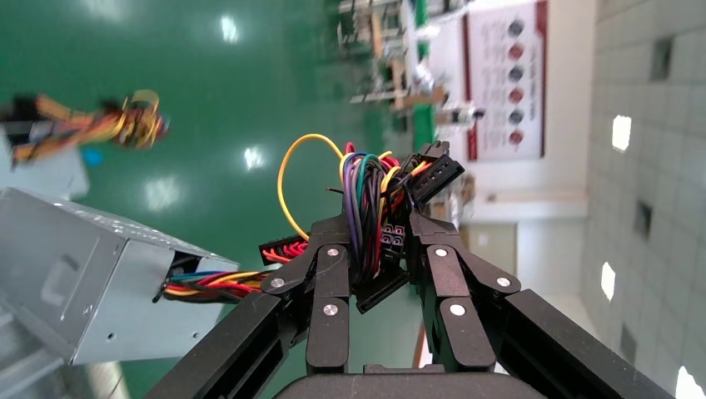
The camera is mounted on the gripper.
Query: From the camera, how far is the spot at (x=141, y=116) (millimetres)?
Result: Approximately 404 millimetres.
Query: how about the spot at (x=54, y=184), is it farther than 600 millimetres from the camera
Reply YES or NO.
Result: NO
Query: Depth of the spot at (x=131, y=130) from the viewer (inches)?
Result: The camera is 15.3 inches from the spot at (x=131, y=130).
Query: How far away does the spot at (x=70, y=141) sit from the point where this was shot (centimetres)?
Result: About 31.0 centimetres from the camera.
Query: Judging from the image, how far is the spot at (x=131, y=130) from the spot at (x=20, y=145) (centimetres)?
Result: I'd say 10.8 centimetres.
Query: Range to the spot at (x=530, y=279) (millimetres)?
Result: 7916 millimetres, roughly.
